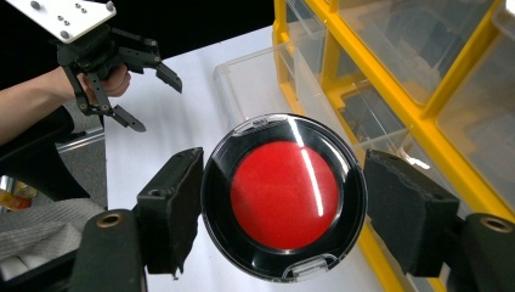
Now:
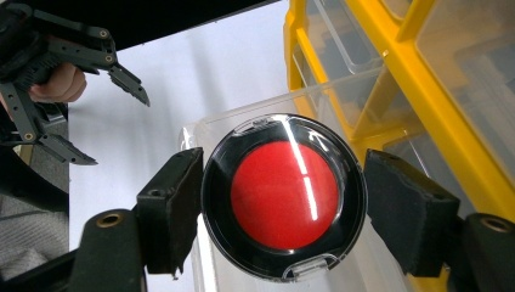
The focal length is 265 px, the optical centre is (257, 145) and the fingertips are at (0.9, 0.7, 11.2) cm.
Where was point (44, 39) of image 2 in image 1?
[117, 46]
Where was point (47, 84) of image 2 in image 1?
[108, 80]
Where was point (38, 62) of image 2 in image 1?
[110, 61]
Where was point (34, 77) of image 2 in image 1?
[105, 72]
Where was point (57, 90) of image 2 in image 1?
[114, 85]
